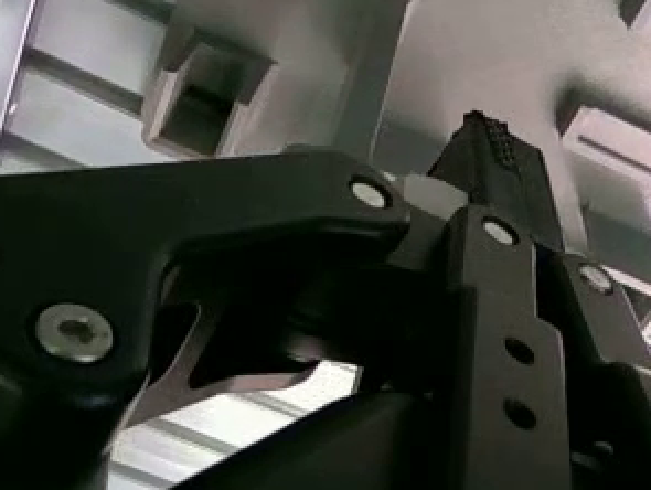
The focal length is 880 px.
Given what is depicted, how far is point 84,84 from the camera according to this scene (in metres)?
0.34

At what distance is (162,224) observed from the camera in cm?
9.7

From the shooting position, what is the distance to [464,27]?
11.83 inches

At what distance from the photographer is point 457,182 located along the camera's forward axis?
0.15 metres

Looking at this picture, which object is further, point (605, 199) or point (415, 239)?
point (605, 199)

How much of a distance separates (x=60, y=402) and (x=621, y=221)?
0.29m

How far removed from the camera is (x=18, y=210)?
9.0 cm

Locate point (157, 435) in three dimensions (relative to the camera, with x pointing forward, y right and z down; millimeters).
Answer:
(445, -82, 94)

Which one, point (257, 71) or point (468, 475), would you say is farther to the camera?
point (257, 71)

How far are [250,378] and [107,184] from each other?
1.25 inches

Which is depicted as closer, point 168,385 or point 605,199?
point 168,385

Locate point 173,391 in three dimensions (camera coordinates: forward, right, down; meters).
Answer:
(0.106, -0.018, 0.017)

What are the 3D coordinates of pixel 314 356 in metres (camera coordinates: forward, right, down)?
(0.118, -0.001, 0.015)

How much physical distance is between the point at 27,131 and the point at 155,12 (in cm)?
7.6

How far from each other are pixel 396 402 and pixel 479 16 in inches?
9.12

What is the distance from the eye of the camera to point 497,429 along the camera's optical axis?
8.2cm

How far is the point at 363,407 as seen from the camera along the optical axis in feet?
0.29

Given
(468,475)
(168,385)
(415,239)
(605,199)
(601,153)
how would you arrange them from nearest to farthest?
(468,475) < (168,385) < (415,239) < (601,153) < (605,199)

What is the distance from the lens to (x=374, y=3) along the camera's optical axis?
0.988ft

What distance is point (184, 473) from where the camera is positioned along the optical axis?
0.46 metres

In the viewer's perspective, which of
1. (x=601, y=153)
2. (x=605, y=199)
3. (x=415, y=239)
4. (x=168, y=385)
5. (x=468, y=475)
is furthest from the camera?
(x=605, y=199)

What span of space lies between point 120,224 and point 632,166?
0.25 m
